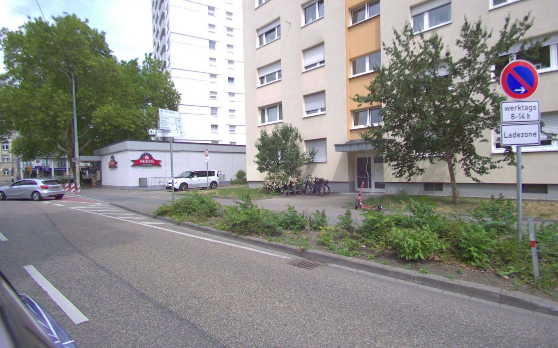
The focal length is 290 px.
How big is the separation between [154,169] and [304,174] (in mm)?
16132

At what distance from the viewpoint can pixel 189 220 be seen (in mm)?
9149

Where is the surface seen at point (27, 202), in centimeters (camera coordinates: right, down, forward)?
(-1599, 184, 1875)

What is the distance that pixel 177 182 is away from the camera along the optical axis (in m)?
23.7

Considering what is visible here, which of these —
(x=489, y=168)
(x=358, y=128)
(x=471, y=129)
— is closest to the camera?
(x=471, y=129)

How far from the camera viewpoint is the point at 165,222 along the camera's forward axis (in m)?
9.95

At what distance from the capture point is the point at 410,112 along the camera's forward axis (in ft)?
33.6

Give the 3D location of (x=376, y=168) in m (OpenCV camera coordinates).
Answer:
(5.44, -0.21, 15.55)

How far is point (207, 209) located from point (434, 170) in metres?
9.90

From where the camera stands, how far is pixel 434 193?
1297cm

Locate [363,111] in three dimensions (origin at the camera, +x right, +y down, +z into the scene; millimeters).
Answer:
(4866, -3267, 15893)

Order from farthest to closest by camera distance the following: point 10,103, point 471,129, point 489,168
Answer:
point 10,103, point 489,168, point 471,129

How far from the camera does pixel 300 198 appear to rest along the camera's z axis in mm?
16061

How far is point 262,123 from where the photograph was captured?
21.6 meters

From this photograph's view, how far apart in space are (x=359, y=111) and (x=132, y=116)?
2592cm

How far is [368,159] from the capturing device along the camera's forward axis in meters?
15.9

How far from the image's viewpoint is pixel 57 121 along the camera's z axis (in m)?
28.3

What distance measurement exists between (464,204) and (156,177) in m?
24.9

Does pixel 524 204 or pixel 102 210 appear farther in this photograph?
pixel 102 210

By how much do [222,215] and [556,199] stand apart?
11.6m

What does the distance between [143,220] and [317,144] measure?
10581mm

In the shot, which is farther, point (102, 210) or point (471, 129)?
point (102, 210)
